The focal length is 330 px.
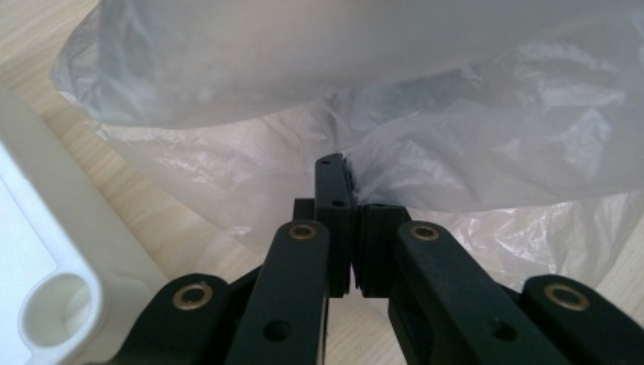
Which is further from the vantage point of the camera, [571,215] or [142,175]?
[142,175]

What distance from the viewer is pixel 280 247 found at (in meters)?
0.070

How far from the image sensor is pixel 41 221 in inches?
3.31

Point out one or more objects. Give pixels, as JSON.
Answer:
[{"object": "film", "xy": [457, 137]}]

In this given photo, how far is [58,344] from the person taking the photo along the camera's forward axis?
0.074 m

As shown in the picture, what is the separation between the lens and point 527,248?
131 mm

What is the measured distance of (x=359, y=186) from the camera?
0.351 feet

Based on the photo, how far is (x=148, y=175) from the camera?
0.176 m

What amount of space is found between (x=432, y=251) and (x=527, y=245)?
8.7 centimetres

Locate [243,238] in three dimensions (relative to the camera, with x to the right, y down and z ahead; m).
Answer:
(-0.038, 0.027, 0.160)

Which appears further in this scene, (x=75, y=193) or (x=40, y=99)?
(x=40, y=99)

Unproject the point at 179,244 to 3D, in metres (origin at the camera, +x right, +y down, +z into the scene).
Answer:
(-0.070, 0.030, 0.162)

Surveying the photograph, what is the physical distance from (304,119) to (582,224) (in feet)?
0.423

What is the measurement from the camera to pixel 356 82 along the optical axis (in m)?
0.168

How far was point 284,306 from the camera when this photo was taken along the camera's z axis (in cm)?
5.4

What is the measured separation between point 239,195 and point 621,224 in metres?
0.166

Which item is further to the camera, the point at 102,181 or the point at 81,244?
the point at 102,181
